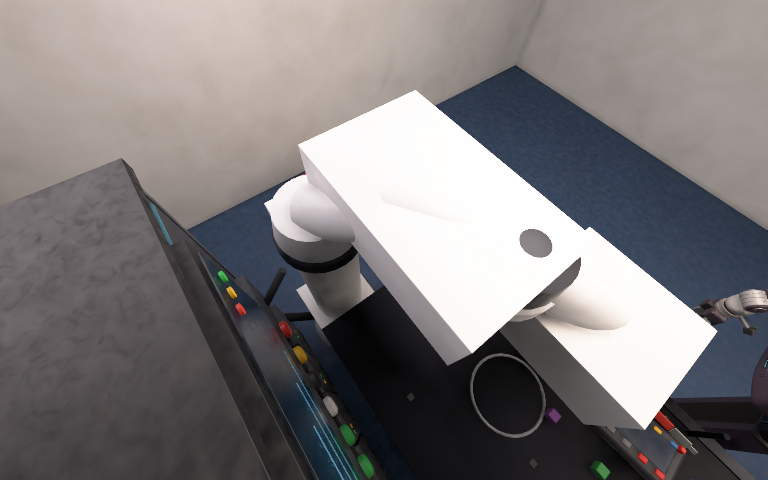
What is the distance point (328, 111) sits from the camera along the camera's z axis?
2.538 m

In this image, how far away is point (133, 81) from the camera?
1.595 meters

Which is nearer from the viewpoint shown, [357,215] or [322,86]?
[357,215]

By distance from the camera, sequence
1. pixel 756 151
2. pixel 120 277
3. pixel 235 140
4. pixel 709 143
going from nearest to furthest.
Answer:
pixel 120 277
pixel 235 140
pixel 756 151
pixel 709 143

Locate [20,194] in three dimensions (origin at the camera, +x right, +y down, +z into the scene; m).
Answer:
(-1.991, -0.249, 1.650)

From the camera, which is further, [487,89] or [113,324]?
[487,89]

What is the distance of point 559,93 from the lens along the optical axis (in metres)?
3.588

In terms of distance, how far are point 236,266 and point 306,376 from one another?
155.5 centimetres

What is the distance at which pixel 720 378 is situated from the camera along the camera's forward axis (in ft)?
6.940

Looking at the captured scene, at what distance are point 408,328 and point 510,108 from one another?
10.184 feet

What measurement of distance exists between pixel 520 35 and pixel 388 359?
3.883m

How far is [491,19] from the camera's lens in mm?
2948

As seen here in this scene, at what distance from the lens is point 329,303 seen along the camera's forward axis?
56.00 inches

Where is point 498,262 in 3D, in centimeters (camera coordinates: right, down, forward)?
(24.3, 4.8, 64.0)

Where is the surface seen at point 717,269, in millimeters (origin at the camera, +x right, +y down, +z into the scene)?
(2802, 248, 2530)

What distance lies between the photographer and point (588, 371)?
0.721 meters

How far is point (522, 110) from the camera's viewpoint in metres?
3.421

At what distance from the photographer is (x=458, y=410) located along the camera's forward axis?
3.988 ft

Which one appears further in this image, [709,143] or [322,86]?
[709,143]

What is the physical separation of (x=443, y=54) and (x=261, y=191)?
84.93 inches

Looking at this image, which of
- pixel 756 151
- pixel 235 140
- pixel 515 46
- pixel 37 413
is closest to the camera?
pixel 37 413

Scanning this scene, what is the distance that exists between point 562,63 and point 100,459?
446.1 cm

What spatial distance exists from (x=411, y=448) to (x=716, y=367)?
248.2 cm
